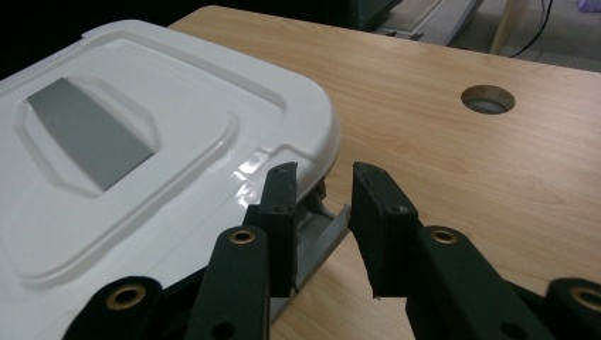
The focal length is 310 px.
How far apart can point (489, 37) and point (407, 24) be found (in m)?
0.44

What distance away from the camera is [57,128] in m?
0.19

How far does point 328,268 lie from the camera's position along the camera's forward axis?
8.89 inches

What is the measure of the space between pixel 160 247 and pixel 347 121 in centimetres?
25.1

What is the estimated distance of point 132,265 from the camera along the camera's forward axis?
109 mm

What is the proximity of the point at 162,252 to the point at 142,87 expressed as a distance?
141 millimetres

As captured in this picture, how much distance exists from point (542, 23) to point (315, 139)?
193.0 centimetres

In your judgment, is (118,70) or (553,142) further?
(553,142)

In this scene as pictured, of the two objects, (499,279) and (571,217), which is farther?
(571,217)

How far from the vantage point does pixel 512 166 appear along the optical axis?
0.26 metres

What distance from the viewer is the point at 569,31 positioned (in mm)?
1475

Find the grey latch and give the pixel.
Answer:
[319,237]

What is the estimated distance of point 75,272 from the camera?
0.11 m

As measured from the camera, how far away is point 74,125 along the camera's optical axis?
0.19 metres

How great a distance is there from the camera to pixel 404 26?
1.73m

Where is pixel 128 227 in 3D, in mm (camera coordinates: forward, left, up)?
(129, 72, -24)

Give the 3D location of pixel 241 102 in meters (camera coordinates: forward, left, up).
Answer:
(0.188, 0.035, 0.041)

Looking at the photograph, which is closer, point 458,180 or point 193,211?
point 193,211
